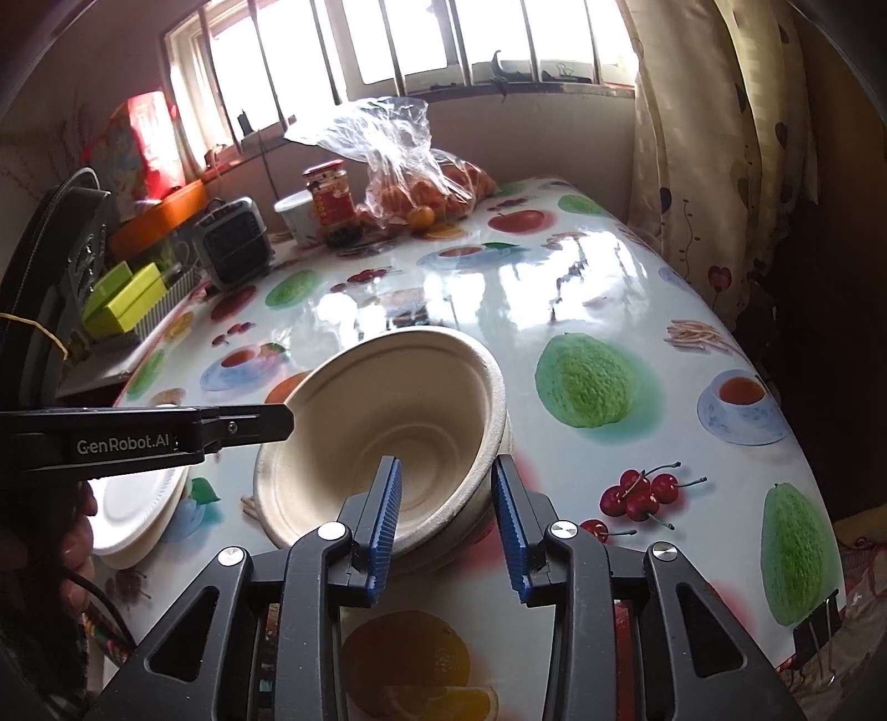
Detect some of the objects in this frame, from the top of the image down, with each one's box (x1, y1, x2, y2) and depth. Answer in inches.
- clear plastic bag: [286, 97, 496, 227], 18.0 in
- glass jar: [303, 159, 362, 248], 16.6 in
- white cup: [274, 190, 322, 247], 18.8 in

